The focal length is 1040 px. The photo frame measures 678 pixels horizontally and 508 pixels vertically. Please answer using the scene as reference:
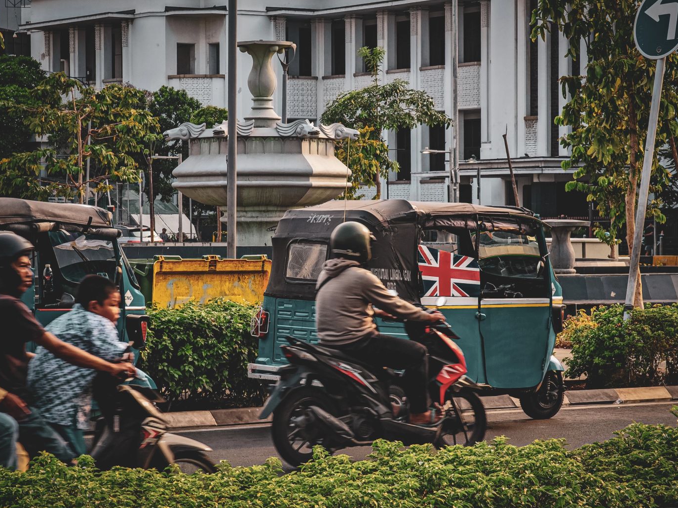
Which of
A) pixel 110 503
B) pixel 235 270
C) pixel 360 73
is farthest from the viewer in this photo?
pixel 360 73

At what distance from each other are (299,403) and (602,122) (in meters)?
9.22

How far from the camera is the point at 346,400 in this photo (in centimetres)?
736

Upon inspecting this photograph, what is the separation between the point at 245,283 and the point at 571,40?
5785 millimetres

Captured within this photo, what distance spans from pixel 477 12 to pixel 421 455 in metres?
52.5

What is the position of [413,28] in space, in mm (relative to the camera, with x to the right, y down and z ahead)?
(4058, -12309, 56940)

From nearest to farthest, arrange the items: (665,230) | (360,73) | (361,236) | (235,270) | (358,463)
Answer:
(358,463) < (361,236) < (235,270) < (665,230) < (360,73)

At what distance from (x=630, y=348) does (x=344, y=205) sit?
4282mm

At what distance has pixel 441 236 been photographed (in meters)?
38.0

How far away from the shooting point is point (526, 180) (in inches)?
1989

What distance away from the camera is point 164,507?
423 centimetres

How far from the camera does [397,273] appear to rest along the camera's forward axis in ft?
31.0

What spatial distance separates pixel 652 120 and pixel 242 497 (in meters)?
9.52

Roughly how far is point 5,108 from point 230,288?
3874cm

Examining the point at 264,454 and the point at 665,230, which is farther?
the point at 665,230

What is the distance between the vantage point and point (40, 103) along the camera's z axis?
31.5m

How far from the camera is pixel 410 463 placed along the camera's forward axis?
511 cm

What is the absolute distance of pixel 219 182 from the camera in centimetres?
1769

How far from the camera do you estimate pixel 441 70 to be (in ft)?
186

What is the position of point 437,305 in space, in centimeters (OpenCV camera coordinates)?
(91, 48, 964)

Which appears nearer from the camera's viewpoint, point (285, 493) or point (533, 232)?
point (285, 493)

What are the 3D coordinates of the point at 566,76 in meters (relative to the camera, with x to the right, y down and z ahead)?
(3.35, -2.61, 15.36)

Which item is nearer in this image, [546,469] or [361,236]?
[546,469]
